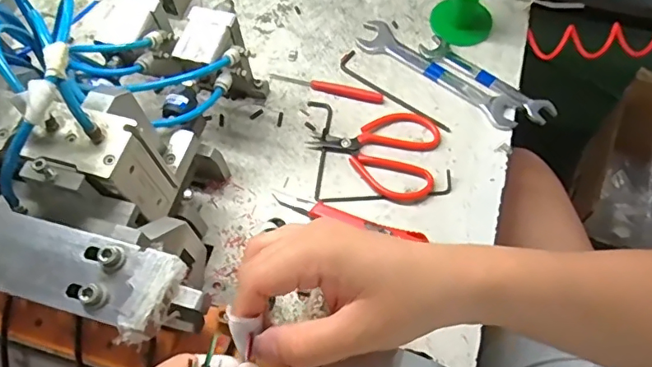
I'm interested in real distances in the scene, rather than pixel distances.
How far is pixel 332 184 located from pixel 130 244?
262mm

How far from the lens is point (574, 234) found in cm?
58.0

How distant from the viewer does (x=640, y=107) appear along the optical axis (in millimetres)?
965

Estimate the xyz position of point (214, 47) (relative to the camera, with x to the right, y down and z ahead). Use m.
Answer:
(-0.097, -0.119, 0.446)

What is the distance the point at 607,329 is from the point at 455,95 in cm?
31.0

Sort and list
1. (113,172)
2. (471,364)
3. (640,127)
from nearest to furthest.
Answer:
(113,172) → (471,364) → (640,127)

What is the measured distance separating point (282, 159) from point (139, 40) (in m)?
0.17

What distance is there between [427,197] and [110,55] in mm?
320

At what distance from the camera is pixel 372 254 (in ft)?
0.80

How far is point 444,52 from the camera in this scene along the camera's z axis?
0.56 metres

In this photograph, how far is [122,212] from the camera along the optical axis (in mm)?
320

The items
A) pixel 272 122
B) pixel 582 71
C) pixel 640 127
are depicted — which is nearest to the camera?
pixel 272 122

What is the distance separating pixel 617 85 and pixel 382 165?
3.538 ft

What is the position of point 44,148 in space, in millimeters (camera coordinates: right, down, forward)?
(-172, -21, 312)

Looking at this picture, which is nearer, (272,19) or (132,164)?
(132,164)

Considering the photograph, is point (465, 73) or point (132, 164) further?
point (465, 73)

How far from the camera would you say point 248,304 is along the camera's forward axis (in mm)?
250

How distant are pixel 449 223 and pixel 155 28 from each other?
329 millimetres

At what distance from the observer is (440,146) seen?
514 mm

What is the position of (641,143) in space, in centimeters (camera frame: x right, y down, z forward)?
(62.3, -7.9, 101.6)

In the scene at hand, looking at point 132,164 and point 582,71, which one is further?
point 582,71

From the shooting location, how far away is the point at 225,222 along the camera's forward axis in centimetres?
49.0

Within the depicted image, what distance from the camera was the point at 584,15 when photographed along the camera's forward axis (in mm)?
1268
